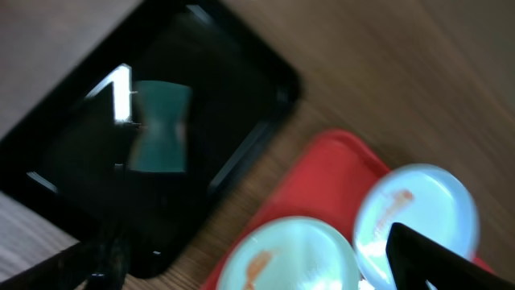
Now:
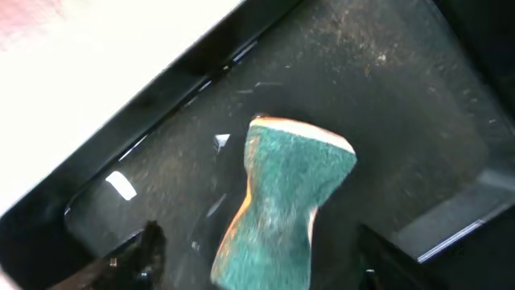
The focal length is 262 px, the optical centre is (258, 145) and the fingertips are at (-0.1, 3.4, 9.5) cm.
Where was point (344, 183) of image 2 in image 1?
[190, 103]
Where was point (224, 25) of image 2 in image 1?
[111, 36]
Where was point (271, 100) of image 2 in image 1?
[146, 74]
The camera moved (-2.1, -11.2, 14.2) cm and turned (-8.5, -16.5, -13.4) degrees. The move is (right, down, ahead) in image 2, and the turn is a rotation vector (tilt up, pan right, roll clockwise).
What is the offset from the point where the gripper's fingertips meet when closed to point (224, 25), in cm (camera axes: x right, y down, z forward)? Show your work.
Match in image 1: (111, 36)
Lens distortion: small
Without the rotation = (111, 36) rotated by (8.5, 16.5, 13.4) degrees = (222, -22)
Disparity in y = -22 - 25 = -47 px
Pixels from centre = -22 - 145 = -167 px
Depth = (focal length * move down - pixels from centre * move ahead) / disparity = (262 * (-11.2) - (-167) * 14.2) / (-47) = (-2934.4 - (-2371.4)) / (-47) = -563 / (-47) = 12.0 cm
Right of the camera = (x - centre x) * depth / focal length = (224 - 258) * 12.0 / 262 = -1.6 cm
Down from the camera = (y - centre y) * depth / focal length = (25 - 145) * 12.0 / 262 = -5.5 cm
Offset = (right, down, depth) - fingertips = (-1.6, -5.5, 12.0) - (-0.1, 3.4, 9.5) = (-1.5, -8.9, 2.5) cm
Between the fingers? no
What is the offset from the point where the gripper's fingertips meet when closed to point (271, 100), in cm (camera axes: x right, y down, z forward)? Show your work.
Match in image 1: (146, 74)
Lens distortion: small
Without the rotation = (146, 74) rotated by (8.5, 16.5, 13.4) degrees = (246, 21)
Disparity in y = 21 - 100 = -79 px
Pixels from centre = 21 - 145 = -124 px
Depth = (focal length * move down - pixels from centre * move ahead) / disparity = (262 * (-11.2) - (-124) * 14.2) / (-79) = (-2934.4 - (-1760.8)) / (-79) = -1173.6 / (-79) = 14.9 cm
Right of the camera = (x - centre x) * depth / focal length = (271 - 258) * 14.9 / 262 = 0.7 cm
Down from the camera = (y - centre y) * depth / focal length = (100 - 145) * 14.9 / 262 = -2.6 cm
Offset = (right, down, depth) - fingertips = (0.7, -2.6, 14.9) - (-0.1, 3.4, 9.5) = (0.8, -6.0, 5.4) cm
Between the fingers? no
